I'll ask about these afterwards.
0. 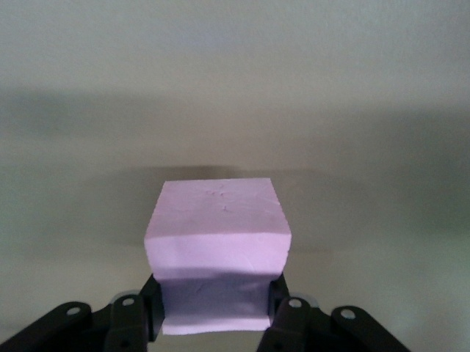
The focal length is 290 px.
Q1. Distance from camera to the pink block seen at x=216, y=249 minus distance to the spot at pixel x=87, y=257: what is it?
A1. -5.7in, approximately.

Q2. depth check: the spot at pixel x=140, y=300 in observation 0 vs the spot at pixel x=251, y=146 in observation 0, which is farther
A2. The spot at pixel x=251, y=146 in observation 0 is deeper.

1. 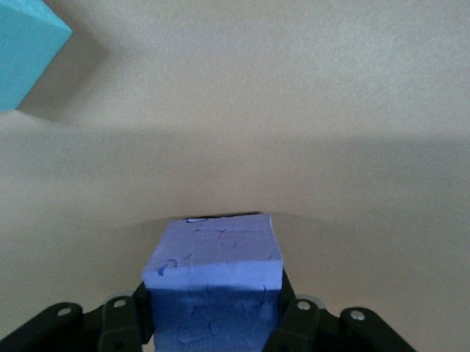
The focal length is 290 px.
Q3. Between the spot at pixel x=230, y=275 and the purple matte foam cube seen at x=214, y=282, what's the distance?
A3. About 0.3in.

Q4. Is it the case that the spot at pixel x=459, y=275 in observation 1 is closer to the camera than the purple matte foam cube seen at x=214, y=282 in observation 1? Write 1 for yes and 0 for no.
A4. 0

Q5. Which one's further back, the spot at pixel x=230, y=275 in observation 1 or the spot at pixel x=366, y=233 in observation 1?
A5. The spot at pixel x=366, y=233 in observation 1 sits farther back.

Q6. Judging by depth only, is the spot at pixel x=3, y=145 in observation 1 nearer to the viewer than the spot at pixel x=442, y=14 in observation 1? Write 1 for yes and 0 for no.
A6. 0

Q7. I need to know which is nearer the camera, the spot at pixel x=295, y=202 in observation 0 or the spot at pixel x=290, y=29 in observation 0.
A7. The spot at pixel x=290, y=29 in observation 0 is nearer the lens.

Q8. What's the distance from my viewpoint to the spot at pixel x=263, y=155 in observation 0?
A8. I'd estimate 8.7in.

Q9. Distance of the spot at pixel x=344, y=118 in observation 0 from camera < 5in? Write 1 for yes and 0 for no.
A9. 0

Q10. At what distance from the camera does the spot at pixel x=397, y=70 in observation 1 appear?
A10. The camera is 6.2in from the spot at pixel x=397, y=70 in observation 1.

